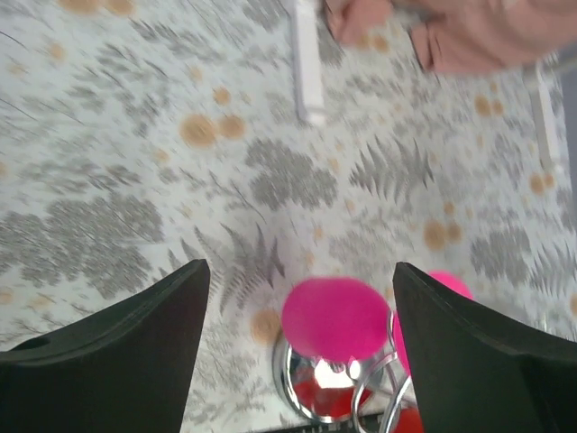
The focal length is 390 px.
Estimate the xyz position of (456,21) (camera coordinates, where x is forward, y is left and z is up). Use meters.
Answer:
(0.568, -0.253, 0.293)

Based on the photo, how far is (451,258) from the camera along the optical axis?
1.898 ft

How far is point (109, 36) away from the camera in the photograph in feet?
1.400

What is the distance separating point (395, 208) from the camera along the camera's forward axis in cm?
54.8

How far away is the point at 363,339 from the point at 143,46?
1.271 ft

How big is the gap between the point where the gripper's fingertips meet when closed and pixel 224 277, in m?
0.304

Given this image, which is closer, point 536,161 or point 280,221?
point 280,221

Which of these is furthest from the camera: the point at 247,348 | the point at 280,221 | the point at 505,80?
the point at 505,80

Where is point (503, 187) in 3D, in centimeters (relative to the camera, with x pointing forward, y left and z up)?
(64.9, -37.3, 5.1)

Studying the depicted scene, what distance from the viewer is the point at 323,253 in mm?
492

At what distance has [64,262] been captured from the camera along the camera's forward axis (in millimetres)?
381

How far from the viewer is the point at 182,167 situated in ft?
1.436

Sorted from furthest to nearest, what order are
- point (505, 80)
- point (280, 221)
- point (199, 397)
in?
point (505, 80) → point (280, 221) → point (199, 397)

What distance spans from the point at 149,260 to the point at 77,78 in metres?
0.201

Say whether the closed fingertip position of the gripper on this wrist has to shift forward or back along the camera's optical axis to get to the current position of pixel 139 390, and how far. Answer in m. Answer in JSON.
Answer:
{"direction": "back", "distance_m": 0.059}

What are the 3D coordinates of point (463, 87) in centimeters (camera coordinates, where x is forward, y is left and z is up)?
(64.3, -29.9, 22.0)

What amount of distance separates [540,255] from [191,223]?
0.606m

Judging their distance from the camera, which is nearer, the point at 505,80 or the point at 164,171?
the point at 164,171

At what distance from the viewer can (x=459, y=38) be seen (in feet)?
1.948

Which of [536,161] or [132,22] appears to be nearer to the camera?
[132,22]

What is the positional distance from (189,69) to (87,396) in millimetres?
445

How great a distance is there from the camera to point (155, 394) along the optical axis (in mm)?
99

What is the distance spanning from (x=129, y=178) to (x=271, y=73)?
221mm

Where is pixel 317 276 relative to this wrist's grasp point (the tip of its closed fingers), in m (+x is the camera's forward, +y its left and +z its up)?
(0.335, -0.032, -0.055)

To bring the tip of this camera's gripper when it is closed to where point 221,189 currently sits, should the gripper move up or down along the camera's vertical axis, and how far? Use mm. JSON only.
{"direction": "up", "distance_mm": 51}

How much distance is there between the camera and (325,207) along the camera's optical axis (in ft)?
1.648

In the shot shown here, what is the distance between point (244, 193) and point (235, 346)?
0.175m
